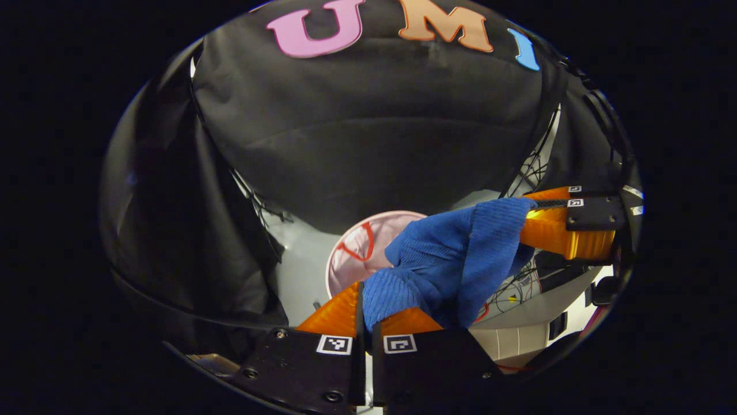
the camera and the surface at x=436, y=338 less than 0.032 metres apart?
no
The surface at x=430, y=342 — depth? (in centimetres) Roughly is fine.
6 centimetres
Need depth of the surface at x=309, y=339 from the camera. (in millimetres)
60 millimetres
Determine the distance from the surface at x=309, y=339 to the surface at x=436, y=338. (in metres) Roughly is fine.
0.06 metres
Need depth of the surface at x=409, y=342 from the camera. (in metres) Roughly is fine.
0.06 metres
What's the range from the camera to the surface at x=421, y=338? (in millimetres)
60 millimetres
